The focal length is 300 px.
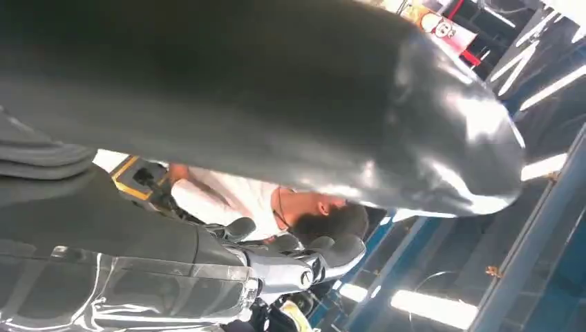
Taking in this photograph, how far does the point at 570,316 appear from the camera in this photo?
5.794 feet

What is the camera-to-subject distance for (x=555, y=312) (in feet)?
5.775
